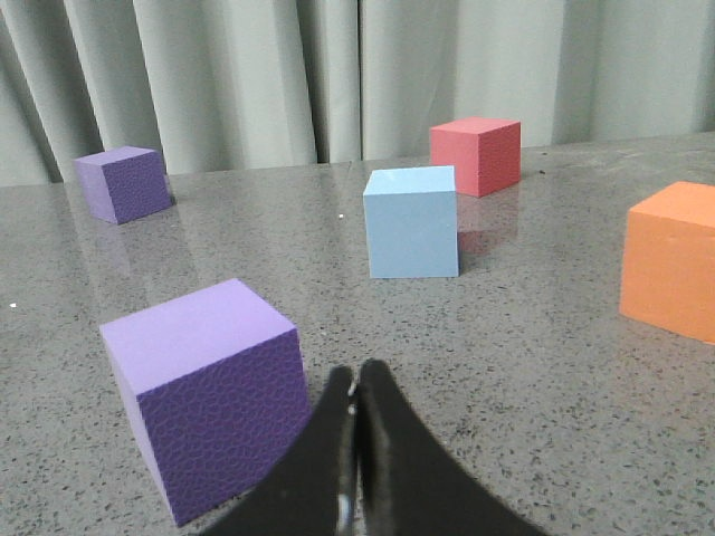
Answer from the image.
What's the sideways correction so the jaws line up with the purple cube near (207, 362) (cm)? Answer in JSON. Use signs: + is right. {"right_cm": -5.5}
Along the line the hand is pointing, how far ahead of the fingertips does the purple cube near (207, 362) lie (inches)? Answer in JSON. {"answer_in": 2.8}
